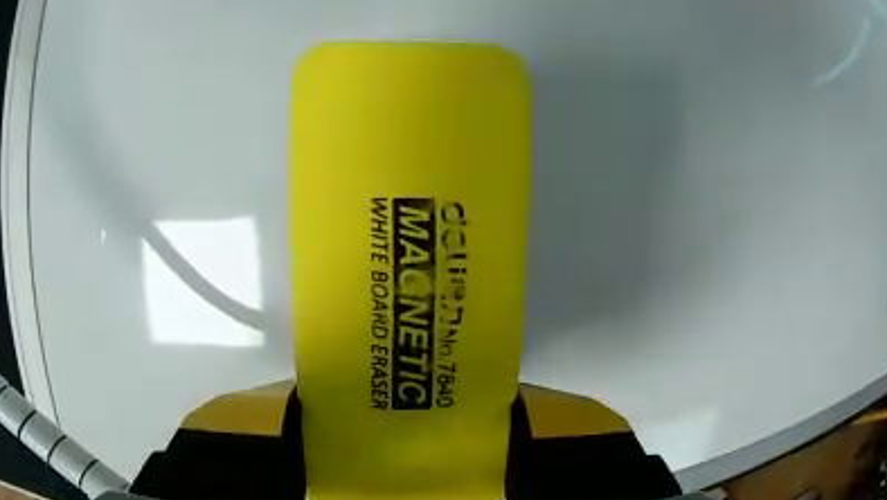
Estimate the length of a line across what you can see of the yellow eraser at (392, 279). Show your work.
Real span ≈ 4.6 cm
Endpoints: (293, 279), (523, 279)
Span in pixels = 523 - 293 = 230 px
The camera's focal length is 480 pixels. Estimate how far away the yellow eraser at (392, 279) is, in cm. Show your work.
Distance = focal length * real span / span in pixels = 480 * 4.6 / 230 = 9.6 cm
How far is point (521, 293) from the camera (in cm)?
9.3
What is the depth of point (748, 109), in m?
0.16
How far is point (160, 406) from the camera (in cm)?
14.5
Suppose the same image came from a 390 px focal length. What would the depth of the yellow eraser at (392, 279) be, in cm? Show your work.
Distance = focal length * real span / span in pixels = 390 * 4.6 / 230 = 7.8 cm
